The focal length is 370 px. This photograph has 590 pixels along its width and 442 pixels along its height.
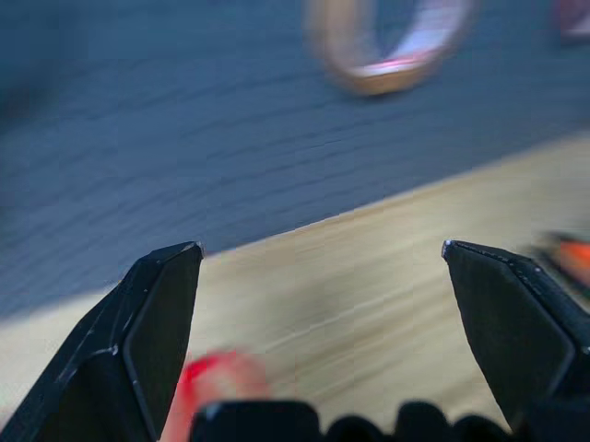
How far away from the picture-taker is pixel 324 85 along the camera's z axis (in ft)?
0.800

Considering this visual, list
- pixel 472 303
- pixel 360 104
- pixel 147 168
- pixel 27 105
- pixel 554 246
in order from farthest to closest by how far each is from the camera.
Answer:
pixel 554 246 → pixel 360 104 → pixel 147 168 → pixel 27 105 → pixel 472 303

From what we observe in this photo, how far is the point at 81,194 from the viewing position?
0.741 ft

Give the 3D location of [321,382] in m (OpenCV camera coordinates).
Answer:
(0.018, 0.112, 0.253)

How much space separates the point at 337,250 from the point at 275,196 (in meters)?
0.078

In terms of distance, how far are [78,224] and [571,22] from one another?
0.434 metres

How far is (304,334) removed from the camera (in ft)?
0.903

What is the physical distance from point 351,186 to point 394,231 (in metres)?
0.061

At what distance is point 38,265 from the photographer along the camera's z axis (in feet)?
0.822

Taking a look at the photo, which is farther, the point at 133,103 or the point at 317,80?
the point at 317,80

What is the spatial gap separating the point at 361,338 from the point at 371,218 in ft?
0.413

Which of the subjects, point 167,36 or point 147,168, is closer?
point 167,36

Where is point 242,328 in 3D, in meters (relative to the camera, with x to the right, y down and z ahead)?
(-0.040, 0.081, 0.277)

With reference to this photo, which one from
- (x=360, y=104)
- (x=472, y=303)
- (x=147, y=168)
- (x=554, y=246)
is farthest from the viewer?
(x=554, y=246)

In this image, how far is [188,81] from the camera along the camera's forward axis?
0.667ft

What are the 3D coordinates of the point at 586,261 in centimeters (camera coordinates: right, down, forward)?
(26.0, 3.5, 31.9)

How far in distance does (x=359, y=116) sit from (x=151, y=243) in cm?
18.8

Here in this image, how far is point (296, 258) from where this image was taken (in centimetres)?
32.1

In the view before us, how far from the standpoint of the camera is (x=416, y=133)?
12.83 inches

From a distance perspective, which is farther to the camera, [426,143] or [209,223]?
[426,143]

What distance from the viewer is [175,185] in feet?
0.820

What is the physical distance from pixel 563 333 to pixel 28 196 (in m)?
0.256

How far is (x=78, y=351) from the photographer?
61mm
